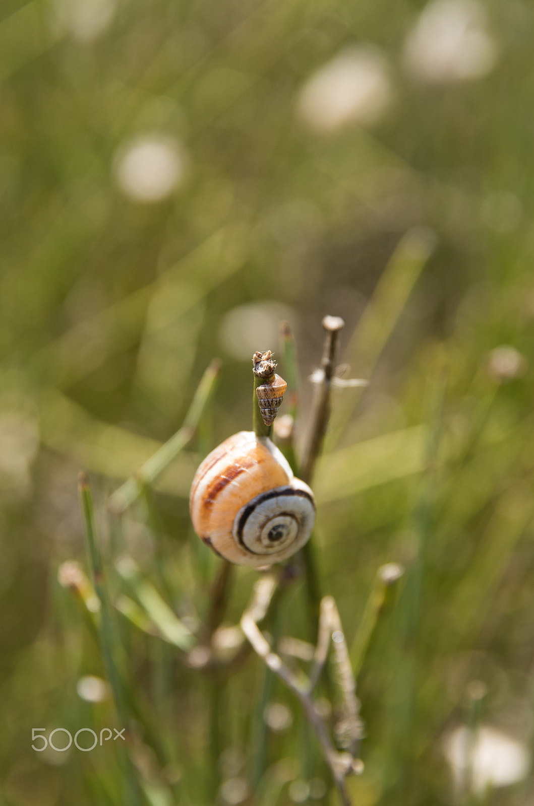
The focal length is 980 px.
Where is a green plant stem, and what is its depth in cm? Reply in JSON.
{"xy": [313, 451], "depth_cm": 11.5}
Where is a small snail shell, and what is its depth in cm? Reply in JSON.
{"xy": [251, 502], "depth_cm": 10.3}
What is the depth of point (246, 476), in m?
0.10
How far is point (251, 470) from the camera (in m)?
0.10
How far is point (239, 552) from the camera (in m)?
0.10
